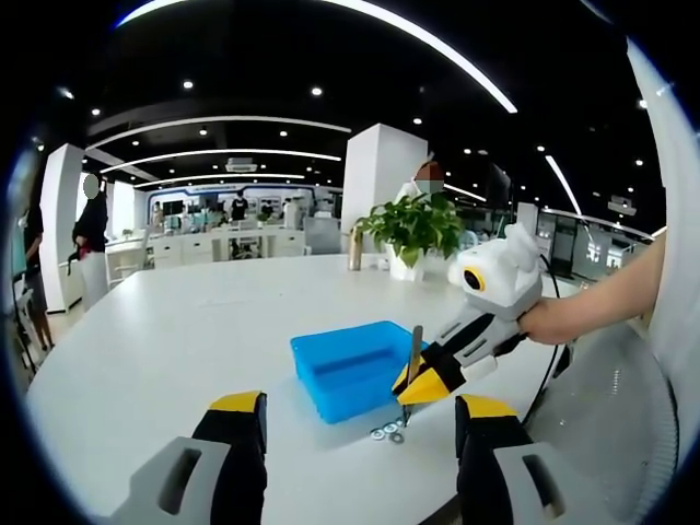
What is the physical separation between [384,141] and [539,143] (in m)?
2.345

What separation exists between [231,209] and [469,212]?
527.5 cm

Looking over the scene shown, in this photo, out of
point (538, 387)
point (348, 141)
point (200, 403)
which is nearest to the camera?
point (200, 403)

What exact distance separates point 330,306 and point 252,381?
30.5 centimetres

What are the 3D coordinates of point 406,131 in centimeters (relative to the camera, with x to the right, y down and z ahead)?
(64.1, -234.2, 293.0)

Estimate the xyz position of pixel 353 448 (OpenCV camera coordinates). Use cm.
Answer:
(-1.1, 16.7, 19.2)

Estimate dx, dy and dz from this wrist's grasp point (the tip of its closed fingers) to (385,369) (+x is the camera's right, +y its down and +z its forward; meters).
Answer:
(0.028, 0.067, 0.211)

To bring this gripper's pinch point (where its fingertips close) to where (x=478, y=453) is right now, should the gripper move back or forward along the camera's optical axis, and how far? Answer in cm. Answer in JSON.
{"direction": "back", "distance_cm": 5.9}

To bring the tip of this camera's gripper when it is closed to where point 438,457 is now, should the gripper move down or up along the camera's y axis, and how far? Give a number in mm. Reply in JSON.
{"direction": "down", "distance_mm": 119}

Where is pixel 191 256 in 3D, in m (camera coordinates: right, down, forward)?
(-1.869, -0.307, 1.978)

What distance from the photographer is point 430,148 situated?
10.622ft

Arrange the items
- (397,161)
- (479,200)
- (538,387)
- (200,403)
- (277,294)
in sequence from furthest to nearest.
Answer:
(479,200)
(397,161)
(277,294)
(538,387)
(200,403)

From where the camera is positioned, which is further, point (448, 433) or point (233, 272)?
point (233, 272)

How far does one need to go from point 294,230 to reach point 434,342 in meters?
2.774

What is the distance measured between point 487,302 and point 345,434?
200 mm

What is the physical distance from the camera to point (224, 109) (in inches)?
82.03

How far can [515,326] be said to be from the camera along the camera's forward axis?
0.173m

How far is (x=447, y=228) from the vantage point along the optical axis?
0.710m

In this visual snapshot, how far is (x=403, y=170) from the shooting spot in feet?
9.734

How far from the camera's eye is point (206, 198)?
4.046 metres

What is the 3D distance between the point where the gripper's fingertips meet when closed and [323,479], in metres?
0.131

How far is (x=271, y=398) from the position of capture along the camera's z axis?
24.8cm

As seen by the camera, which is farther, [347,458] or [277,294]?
[277,294]

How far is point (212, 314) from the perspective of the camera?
44.6cm

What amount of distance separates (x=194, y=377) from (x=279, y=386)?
13.5 cm

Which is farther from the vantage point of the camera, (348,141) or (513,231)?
(348,141)

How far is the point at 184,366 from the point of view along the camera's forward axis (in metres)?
0.260
